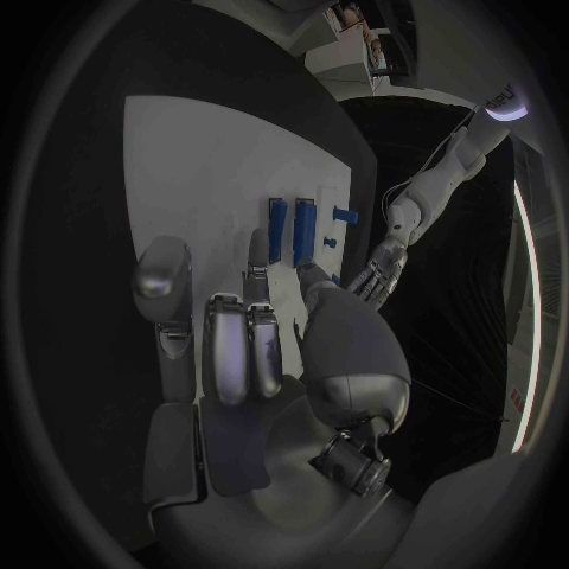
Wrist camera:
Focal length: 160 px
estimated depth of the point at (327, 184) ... 24cm
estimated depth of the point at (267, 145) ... 14cm
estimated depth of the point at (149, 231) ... 8cm
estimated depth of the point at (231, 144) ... 11cm
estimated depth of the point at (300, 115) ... 16cm
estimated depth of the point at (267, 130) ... 13cm
